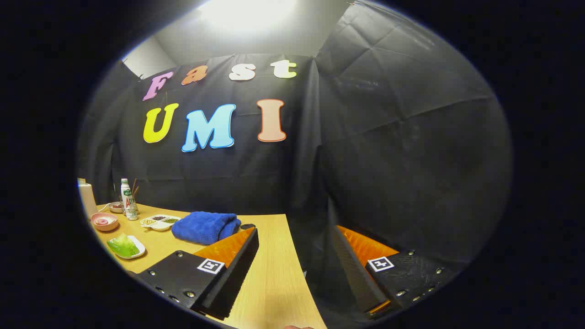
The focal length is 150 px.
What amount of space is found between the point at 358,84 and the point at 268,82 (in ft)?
1.409

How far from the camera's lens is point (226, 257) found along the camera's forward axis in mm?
69

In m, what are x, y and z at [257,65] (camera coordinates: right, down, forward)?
(-0.195, -0.577, 0.538)

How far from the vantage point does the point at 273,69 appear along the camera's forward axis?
55.1 cm

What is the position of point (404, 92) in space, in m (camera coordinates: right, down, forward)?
(0.448, -0.358, 0.403)

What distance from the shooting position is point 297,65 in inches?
20.01

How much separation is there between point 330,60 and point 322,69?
0.228ft

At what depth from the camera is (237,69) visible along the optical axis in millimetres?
552

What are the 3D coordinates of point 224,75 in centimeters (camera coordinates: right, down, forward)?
(-38.9, -56.4, 56.6)

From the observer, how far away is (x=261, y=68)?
55.2cm

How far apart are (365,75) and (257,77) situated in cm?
51.4

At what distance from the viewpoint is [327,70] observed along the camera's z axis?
1.614ft

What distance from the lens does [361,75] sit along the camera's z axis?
17.44 inches

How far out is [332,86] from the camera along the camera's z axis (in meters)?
0.548

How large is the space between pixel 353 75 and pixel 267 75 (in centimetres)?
42.0

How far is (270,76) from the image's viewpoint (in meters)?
0.595
